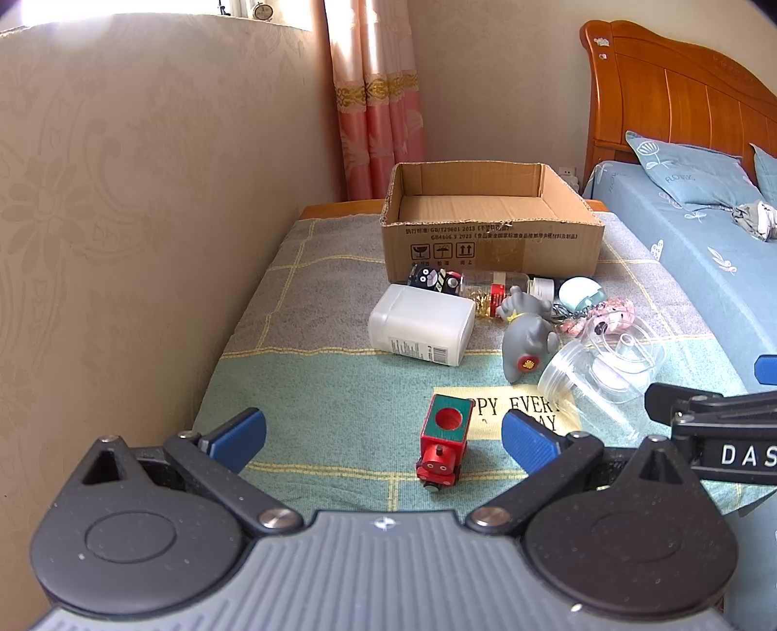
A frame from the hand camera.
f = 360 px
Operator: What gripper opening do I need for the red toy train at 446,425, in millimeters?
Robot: 29 millimeters
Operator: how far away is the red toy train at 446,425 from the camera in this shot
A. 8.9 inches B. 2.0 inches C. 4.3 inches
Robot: A
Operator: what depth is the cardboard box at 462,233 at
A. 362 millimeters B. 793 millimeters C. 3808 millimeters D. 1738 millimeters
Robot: A
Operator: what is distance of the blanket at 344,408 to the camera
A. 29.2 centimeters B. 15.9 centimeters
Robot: A
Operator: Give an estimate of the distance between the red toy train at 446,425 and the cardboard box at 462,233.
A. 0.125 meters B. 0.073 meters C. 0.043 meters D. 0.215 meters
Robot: D
